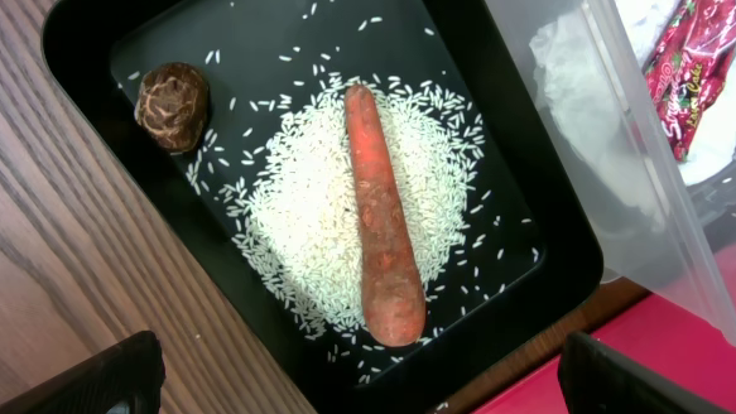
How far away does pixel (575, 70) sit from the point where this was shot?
182 millimeters
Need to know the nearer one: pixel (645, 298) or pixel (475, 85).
pixel (475, 85)
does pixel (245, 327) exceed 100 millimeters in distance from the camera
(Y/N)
Y
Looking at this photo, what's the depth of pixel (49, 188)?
215 millimeters
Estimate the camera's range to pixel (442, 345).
270 millimeters
